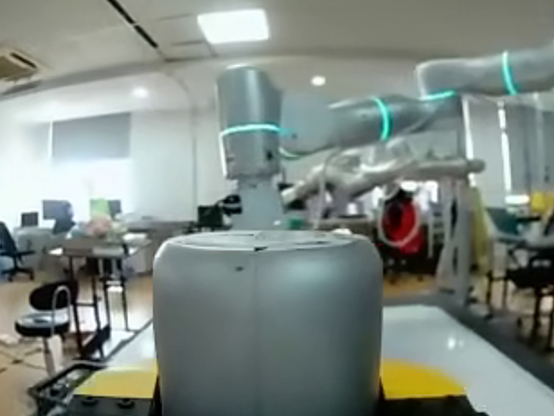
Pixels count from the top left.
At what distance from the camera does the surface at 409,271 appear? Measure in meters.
4.391

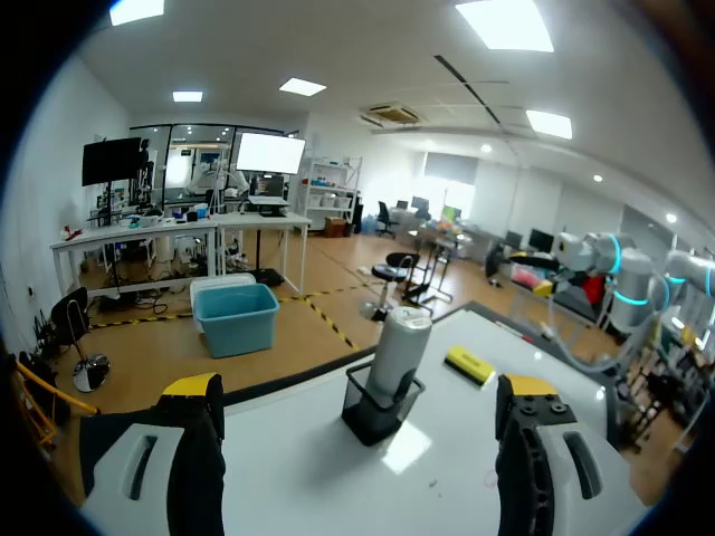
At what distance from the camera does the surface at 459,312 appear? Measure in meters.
0.718

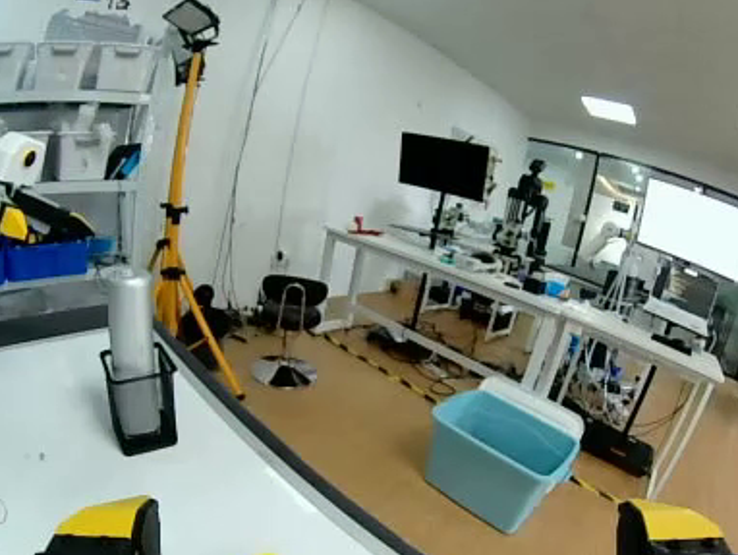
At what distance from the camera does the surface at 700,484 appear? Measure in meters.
1.515

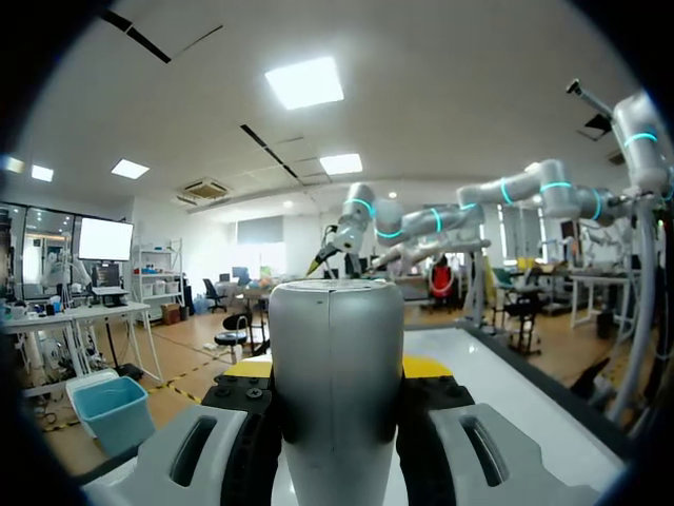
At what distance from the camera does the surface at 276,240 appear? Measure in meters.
5.144

